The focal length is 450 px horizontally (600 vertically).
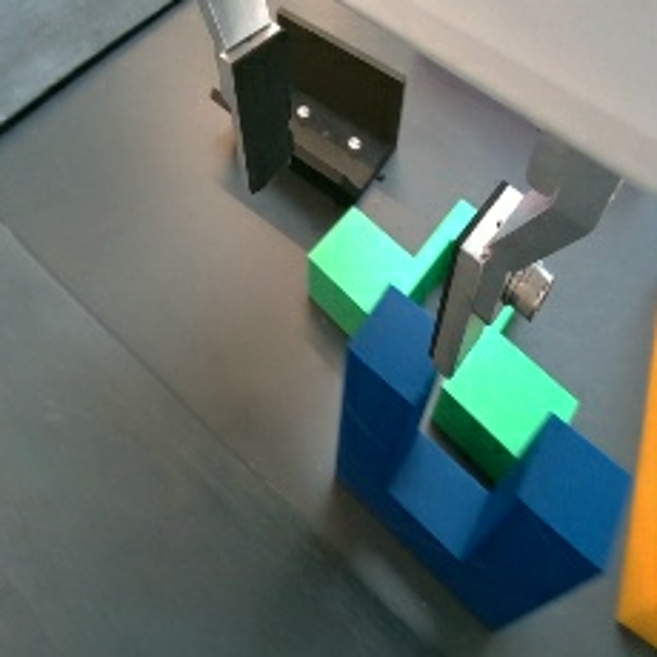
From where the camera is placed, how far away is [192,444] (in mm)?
233

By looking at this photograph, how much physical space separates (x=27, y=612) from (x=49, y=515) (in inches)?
1.30

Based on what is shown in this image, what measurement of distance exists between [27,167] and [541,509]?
39.8cm

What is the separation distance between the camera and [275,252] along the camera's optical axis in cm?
31.9

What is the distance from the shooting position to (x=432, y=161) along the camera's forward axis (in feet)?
1.187

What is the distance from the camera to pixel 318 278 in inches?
11.06

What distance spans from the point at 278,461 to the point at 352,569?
6.0 centimetres

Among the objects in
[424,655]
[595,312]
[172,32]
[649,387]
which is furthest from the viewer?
[172,32]

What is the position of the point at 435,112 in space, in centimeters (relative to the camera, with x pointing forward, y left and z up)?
(38.9, -9.3, 14.1)

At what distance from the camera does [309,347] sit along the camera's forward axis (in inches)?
11.24

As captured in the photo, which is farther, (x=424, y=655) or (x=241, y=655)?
(x=424, y=655)

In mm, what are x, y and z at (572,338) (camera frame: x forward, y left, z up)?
(293, -161, -5)

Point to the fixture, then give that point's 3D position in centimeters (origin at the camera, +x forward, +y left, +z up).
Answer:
(329, 138), at (36.1, -0.1, 11.5)

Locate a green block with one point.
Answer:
(392, 275)

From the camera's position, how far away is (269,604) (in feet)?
0.590

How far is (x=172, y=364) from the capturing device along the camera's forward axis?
0.914 ft

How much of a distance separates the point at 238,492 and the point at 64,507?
0.259ft

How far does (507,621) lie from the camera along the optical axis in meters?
0.198

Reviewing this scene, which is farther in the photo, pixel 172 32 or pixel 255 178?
pixel 172 32
